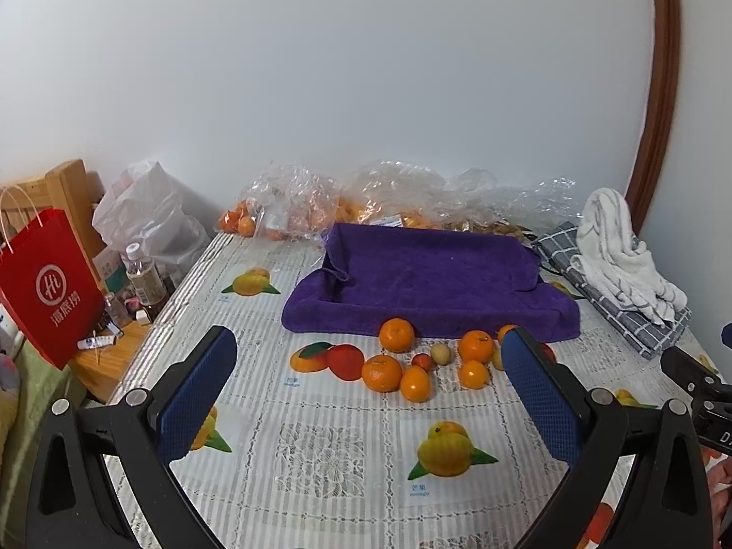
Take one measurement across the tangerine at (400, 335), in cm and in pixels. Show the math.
Actual size ≈ 4.1 cm
Endpoints: (378, 335), (414, 335)
Size in pixels = 414 - 378 = 36 px
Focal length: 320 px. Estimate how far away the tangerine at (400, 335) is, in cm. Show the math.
Distance = focal length · actual size / size in pixels = 320 · 4.1 / 36 = 36.4 cm
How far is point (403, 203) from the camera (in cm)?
58.1
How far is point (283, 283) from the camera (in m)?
0.453
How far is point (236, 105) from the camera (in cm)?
56.0
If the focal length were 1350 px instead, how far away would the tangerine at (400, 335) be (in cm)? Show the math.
Distance = focal length · actual size / size in pixels = 1350 · 4.1 / 36 = 153.7 cm
